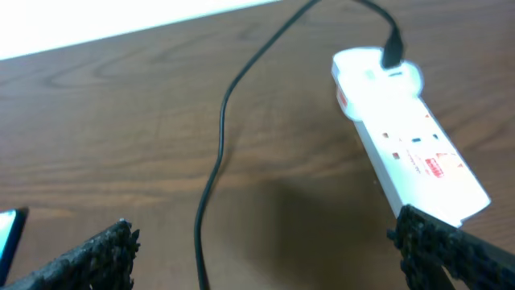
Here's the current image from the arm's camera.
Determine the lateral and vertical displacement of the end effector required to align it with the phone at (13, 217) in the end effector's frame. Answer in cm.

left 25.3, down 11.1

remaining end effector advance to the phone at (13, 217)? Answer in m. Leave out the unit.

0.140

